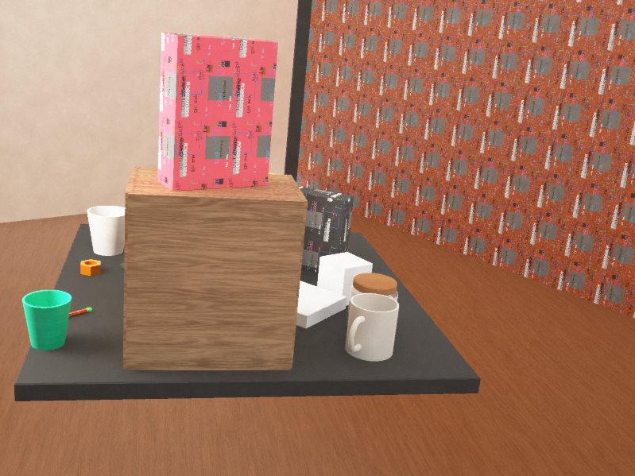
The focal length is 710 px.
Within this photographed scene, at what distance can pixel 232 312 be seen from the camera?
109.7cm

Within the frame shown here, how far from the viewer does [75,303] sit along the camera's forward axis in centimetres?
131.2

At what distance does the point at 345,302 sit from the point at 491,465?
1.44m

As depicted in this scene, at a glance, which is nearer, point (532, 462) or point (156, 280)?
point (156, 280)

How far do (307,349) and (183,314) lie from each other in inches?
9.66

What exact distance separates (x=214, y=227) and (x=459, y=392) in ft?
1.62

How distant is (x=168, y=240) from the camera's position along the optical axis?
104.4cm

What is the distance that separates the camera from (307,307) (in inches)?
52.46

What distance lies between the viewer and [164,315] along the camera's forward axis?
42.48 inches

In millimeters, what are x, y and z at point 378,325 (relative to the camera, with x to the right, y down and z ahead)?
(102, 146, 1184)

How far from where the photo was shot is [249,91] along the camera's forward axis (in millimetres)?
1068

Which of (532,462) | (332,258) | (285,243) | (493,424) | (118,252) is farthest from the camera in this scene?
(493,424)

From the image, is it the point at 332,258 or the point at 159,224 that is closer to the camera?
the point at 159,224

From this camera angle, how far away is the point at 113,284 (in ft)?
4.66

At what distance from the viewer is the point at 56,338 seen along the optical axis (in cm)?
113.3

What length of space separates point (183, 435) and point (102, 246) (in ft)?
3.89

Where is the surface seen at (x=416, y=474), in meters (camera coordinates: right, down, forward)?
(0.341, 0.813, 2.437)
